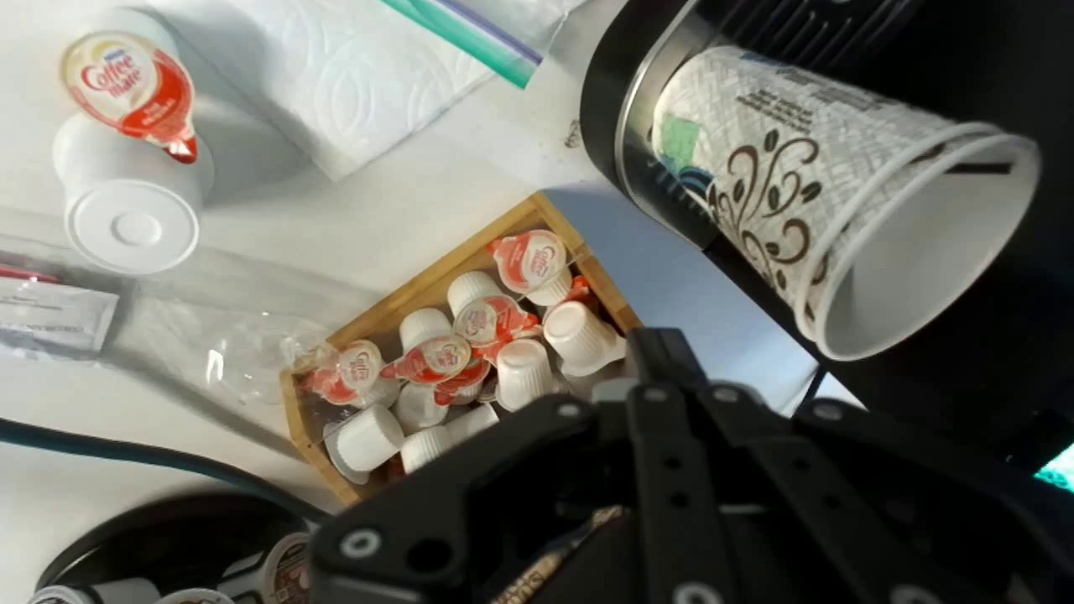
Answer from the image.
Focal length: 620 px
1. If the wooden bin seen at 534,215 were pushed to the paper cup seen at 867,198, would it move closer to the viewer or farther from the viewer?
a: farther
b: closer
b: closer
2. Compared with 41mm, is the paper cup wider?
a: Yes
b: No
a: Yes
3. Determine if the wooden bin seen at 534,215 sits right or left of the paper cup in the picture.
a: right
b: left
b: left
